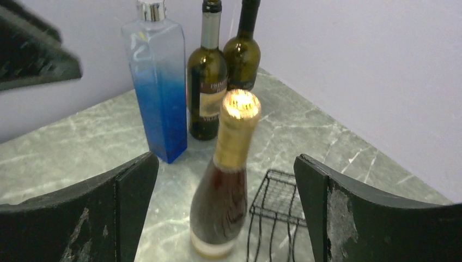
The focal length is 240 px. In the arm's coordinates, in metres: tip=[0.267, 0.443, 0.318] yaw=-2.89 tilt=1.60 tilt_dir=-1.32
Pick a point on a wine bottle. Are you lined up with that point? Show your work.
Wine bottle: at (241, 50)
Spot straight below the gripper: below the picture
Error right in the picture ≈ 0.031 m
Error up in the picture ≈ 0.304 m
Picture right, in the arm's axes = (cos(yaw), sin(yaw)) = (cos(-2.89), sin(-2.89)) = (-0.969, -0.249)
Picture up, in the arm's axes = (-sin(yaw), cos(yaw)) = (0.249, -0.969)
Move = error right · picture right + error up · picture up = 0.031 · (-0.969, -0.249) + 0.304 · (0.249, -0.969) = (0.046, -0.302) m
Goal = tip + move = (0.267, 0.443) + (0.046, -0.302) = (0.313, 0.141) m
Length of the move = √(0.046² + (-0.302)²) = 0.305 m
Lined up (within 0.02 m)? 0.305 ≥ 0.02, so no
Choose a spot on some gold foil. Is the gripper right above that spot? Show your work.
Gold foil: at (239, 117)
Spot straight below the gripper: below the picture
Error right in the picture ≈ 0.008 m
Error up in the picture ≈ 0.026 m
Picture right, in the arm's axes = (cos(yaw), sin(yaw)) = (cos(-2.89), sin(-2.89)) = (-0.969, -0.249)
Picture up, in the arm's axes = (-sin(yaw), cos(yaw)) = (0.249, -0.969)
Move = error right · picture right + error up · picture up = 0.008 · (-0.969, -0.249) + 0.026 · (0.249, -0.969) = (-0.001, -0.027) m
Goal = tip + move = (0.267, 0.443) + (-0.001, -0.027) = (0.266, 0.416) m
Length of the move = √((-0.001)² + (-0.027)²) = 0.027 m
Lined up (within 0.02 m)? 0.027 ≥ 0.02, so no
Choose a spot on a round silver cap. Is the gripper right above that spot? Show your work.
Round silver cap: at (148, 16)
Spot straight below the gripper: below the picture
Error right in the picture ≈ -0.096 m
Error up in the picture ≈ 0.198 m
Picture right, in the arm's axes = (cos(yaw), sin(yaw)) = (cos(-2.89), sin(-2.89)) = (-0.969, -0.249)
Picture up, in the arm's axes = (-sin(yaw), cos(yaw)) = (0.249, -0.969)
Move = error right · picture right + error up · picture up = -0.096 · (-0.969, -0.249) + 0.198 · (0.249, -0.969) = (0.142, -0.168) m
Goal = tip + move = (0.267, 0.443) + (0.142, -0.168) = (0.409, 0.275) m
Length of the move = √(0.142² + (-0.168)²) = 0.220 m
Lined up (within 0.02 m)? 0.220 ≥ 0.02, so no
